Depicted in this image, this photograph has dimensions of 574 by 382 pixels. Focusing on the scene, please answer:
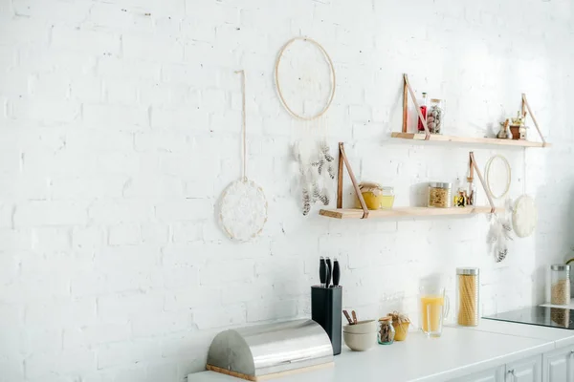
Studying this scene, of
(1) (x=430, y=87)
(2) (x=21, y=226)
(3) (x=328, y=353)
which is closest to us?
(2) (x=21, y=226)

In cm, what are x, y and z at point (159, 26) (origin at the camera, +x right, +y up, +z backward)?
(-42, 54, -227)

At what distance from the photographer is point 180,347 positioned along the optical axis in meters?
2.31

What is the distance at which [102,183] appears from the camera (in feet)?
6.99

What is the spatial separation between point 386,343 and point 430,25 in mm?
1472

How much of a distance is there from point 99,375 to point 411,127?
1.73m

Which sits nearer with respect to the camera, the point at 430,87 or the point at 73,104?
the point at 73,104

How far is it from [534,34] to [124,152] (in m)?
2.60

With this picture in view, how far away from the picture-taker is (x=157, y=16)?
2.27 m

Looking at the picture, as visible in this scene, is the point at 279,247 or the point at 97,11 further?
the point at 279,247

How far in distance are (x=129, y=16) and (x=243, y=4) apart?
0.47 meters

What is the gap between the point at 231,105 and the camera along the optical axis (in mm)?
2461

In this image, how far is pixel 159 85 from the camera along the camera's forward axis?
7.46ft

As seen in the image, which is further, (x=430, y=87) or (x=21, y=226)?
(x=430, y=87)

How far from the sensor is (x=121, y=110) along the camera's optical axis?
7.14 feet

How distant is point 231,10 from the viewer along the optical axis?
2469 mm

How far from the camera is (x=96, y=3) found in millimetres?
2117

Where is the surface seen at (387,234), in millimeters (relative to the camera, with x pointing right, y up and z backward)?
(439, -189, -3027)

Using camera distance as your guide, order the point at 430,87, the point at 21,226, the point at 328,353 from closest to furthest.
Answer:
1. the point at 21,226
2. the point at 328,353
3. the point at 430,87

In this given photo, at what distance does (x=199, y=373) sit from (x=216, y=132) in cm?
82

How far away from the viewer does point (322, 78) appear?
2.76 meters

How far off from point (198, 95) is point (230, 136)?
0.19 m

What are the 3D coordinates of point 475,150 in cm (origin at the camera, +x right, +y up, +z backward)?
(94, 20, -348)
